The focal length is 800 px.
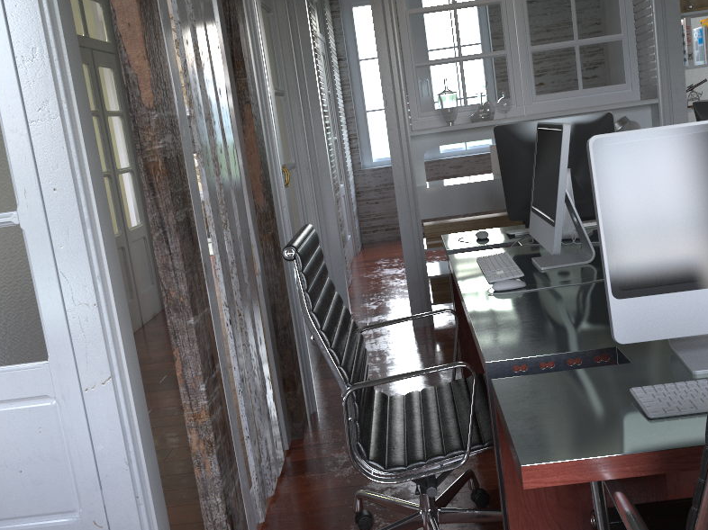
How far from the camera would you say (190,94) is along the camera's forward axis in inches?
97.8

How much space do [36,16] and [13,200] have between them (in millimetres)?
519

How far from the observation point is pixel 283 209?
3602 mm

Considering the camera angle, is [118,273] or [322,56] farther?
[322,56]

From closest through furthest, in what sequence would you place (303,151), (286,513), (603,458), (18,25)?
(603,458) → (18,25) → (286,513) → (303,151)

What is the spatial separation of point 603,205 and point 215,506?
4.21ft

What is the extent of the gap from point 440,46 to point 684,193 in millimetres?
3692

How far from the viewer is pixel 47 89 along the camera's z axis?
2229 millimetres

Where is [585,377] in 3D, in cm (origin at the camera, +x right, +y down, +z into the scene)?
(47, 23, 162)

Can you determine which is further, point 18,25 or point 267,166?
point 267,166

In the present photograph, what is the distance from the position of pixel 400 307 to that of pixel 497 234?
6.93ft

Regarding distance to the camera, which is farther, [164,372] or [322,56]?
[322,56]

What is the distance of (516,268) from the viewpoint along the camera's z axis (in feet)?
8.79

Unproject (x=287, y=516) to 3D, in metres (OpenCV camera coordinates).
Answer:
(-0.23, 0.87, 2.79)

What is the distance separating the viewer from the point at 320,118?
4.79m

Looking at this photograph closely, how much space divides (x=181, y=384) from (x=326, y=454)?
1.31 meters

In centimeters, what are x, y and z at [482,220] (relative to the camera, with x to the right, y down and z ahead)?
(79, -28, 487)

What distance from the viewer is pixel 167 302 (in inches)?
80.6

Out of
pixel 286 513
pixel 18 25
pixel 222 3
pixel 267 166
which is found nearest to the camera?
pixel 18 25

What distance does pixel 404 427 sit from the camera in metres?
2.30

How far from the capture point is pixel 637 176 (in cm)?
156

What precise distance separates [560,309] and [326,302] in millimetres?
642

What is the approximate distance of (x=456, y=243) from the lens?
3443mm
